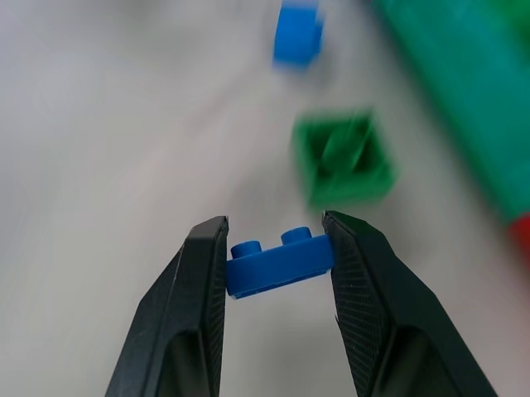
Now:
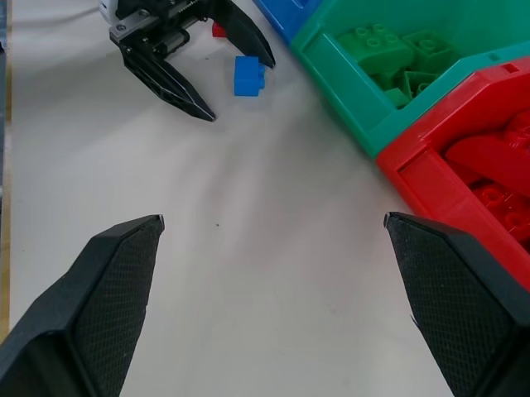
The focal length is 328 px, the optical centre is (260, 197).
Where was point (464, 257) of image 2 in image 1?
on the gripper
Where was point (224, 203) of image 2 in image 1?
hidden
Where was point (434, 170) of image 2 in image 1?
out of view
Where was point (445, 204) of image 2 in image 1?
out of view
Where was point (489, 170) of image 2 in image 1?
out of view
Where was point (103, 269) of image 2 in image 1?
on the gripper
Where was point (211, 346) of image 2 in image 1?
out of view
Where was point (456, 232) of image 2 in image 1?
on the gripper
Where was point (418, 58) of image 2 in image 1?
out of view
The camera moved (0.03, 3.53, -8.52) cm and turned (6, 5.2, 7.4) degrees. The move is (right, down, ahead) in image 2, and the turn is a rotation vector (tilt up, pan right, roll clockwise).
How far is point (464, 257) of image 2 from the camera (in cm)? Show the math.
Same point in image 1: it moves with the camera, so can't triangulate
Estimated depth ~ 6.8 cm
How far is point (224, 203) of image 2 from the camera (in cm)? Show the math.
Same point in image 1: hidden, so can't triangulate
Estimated depth ~ 21.9 cm
